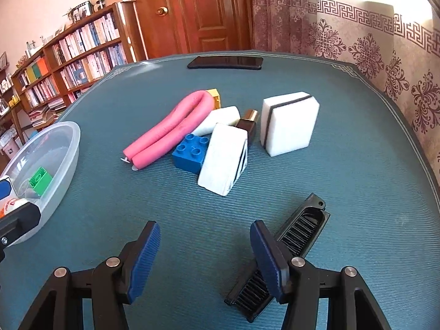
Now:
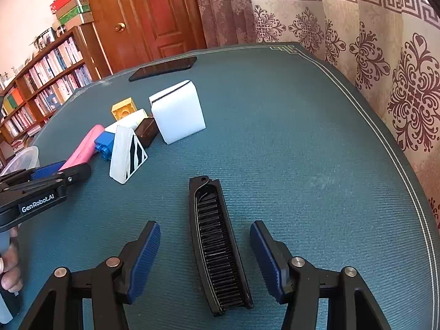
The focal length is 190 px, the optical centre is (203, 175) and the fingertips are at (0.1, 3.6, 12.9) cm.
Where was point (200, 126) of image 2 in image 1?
[305, 144]
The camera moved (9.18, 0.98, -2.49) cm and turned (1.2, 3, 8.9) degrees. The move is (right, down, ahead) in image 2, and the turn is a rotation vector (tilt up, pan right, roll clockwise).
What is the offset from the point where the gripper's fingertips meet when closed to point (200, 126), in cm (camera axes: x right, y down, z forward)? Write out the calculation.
Same point in image 1: (305, 144)
Lens distortion: too large to triangulate
Depth ≈ 20.4 cm
Right of the camera = (x − centre x) × depth / focal length = (200 − 203) × 20.4 / 190 = -0.3 cm
Down from the camera = (y − centre y) × depth / focal length = (126 − 175) × 20.4 / 190 = -5.3 cm
Offset = (right, down, depth) − fingertips = (-0.3, -5.3, 20.4) − (0.1, 3.6, 12.9) = (-0.4, -8.9, 7.5) cm
Between the fingers? no
